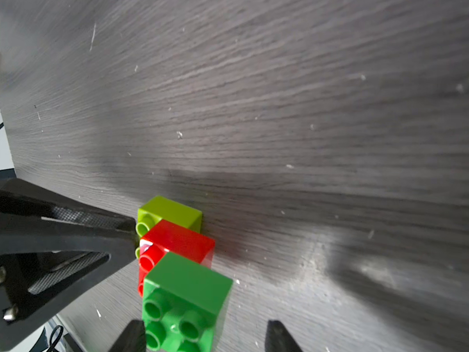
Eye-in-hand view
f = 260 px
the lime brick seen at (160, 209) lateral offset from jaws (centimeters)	left 2.9
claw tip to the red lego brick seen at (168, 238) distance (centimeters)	4.7
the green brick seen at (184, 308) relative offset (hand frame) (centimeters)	left 1.0; up 0.7; forward 0.3
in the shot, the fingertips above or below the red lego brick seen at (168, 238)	below
